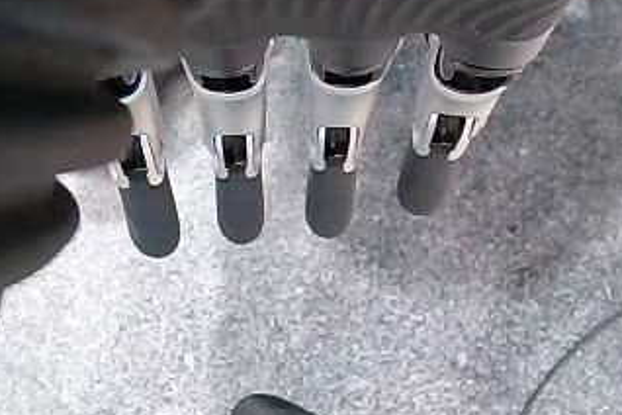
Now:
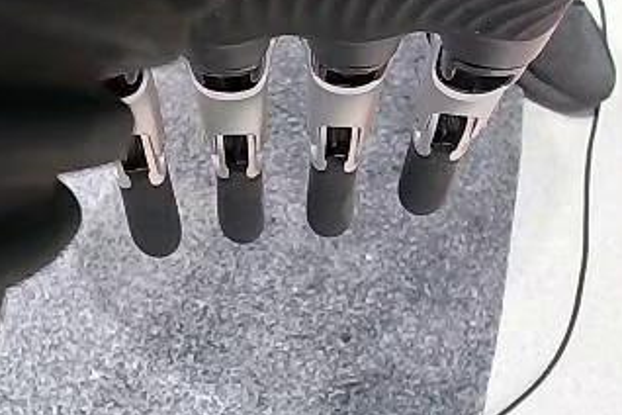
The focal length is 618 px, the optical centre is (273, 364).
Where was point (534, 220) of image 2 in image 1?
out of view
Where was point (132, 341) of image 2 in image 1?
[323, 259]
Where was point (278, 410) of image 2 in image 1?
[460, 299]
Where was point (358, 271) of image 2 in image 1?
[515, 166]
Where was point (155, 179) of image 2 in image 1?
on the gripper
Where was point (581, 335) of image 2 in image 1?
out of view
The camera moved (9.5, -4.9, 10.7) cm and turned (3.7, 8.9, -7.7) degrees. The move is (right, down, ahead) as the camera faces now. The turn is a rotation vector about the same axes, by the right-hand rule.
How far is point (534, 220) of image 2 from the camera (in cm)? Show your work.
Match in image 1: out of view, so can't triangulate
Depth ≈ 68.2 cm
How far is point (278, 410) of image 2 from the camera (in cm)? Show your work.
Match in image 1: (460, 299)
Lens distortion: small
With the camera's turn undone = (460, 299) rotated by (-3.7, -8.9, 7.7) degrees = (363, 359)
Disparity in x = 363 − 278 = 85 px
Pixels from centre = 363 − 273 = 90 px
Depth = (focal length × move right − pixels from centre × move ahead) ÷ disparity = (618 × 9.5 − 90 × 10.7) ÷ 85 = (5871 − 963) ÷ 85 = 4908 ÷ 85 = 57.7 cm
